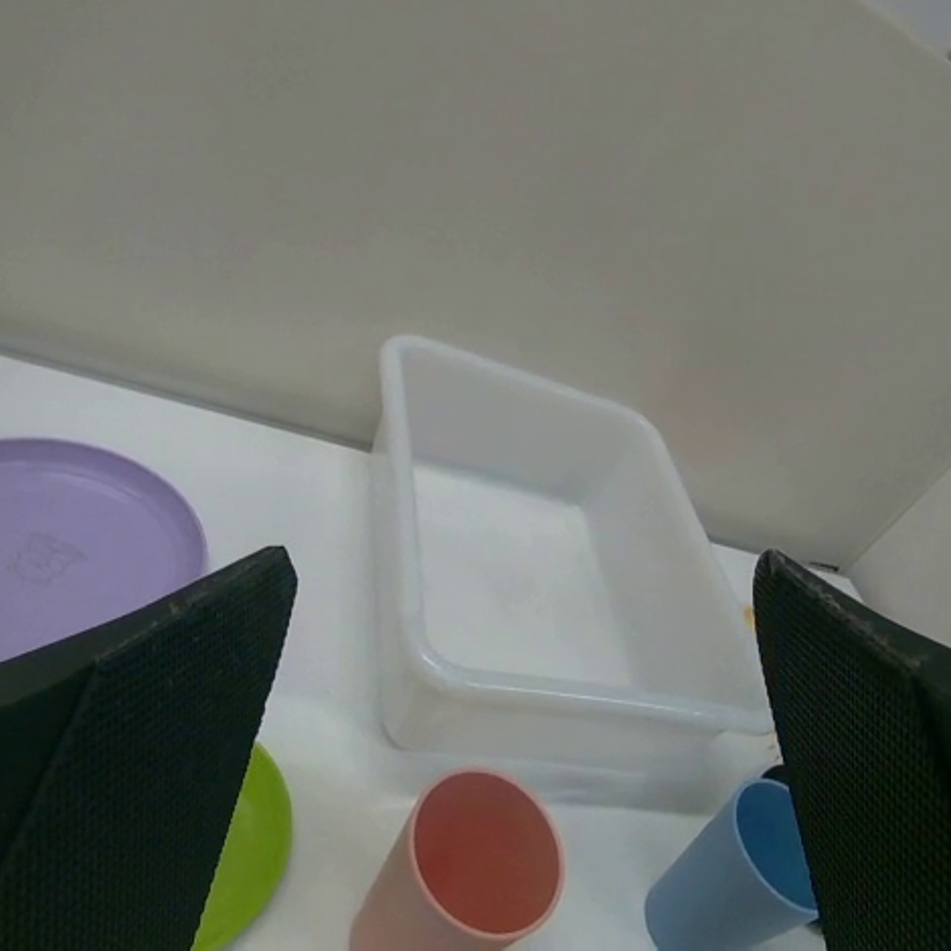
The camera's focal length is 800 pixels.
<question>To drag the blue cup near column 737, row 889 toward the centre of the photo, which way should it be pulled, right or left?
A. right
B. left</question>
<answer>B</answer>
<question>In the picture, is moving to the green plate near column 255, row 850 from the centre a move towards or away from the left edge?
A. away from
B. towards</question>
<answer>B</answer>
